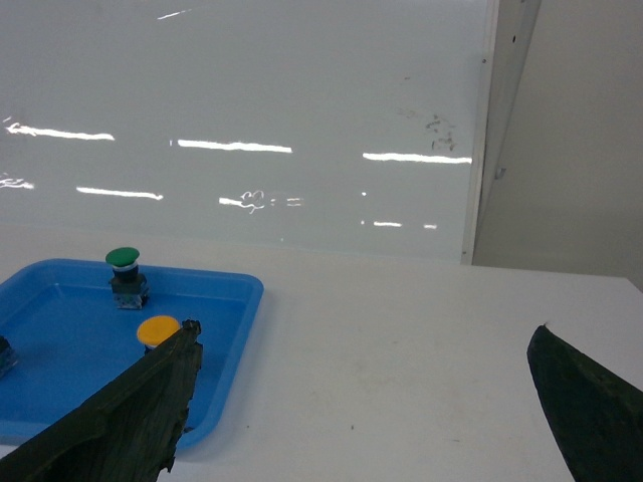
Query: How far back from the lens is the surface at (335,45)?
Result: 64.4 cm
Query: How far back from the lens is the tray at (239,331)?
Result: 45.5 cm
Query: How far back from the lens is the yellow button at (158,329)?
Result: 38.5 cm
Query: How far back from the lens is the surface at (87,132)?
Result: 68.9 cm
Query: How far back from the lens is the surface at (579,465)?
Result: 8.3 cm
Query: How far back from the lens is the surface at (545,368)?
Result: 9.4 cm
